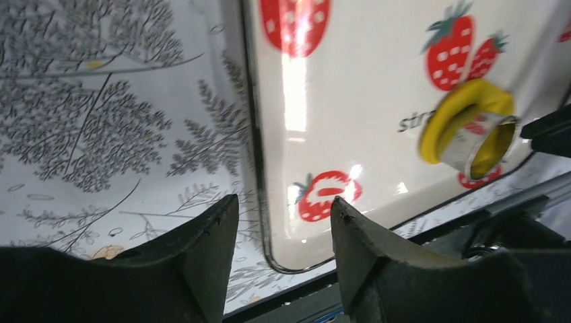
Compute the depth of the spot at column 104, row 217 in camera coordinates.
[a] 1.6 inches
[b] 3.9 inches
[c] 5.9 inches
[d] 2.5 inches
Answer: c
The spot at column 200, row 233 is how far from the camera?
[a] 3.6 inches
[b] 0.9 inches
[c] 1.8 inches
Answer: a
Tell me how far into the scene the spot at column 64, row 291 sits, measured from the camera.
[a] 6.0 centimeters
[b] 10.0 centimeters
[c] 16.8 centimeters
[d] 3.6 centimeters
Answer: d
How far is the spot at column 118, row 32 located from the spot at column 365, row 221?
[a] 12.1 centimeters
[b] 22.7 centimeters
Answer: a
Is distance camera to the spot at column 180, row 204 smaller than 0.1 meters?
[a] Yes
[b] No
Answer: b
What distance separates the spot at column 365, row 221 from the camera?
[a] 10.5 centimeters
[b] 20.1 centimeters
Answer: a
